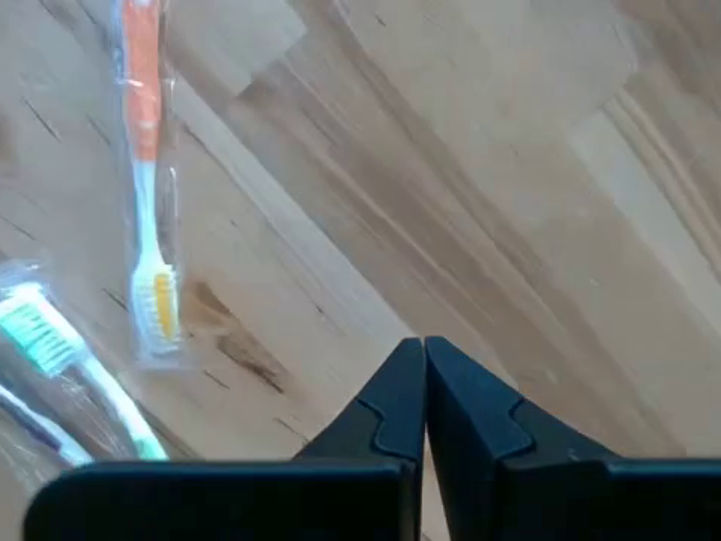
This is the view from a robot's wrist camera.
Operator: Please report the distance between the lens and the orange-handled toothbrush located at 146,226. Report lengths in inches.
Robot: 6.8 inches.
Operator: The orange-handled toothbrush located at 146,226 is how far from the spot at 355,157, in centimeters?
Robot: 7.6 centimeters.
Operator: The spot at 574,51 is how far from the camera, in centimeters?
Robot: 16.7 centimeters.
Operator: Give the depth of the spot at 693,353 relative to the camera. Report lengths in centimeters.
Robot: 17.9 centimeters.
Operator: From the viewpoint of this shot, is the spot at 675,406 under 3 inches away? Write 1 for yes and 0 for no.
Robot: 0
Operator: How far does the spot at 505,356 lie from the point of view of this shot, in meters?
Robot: 0.178 meters.
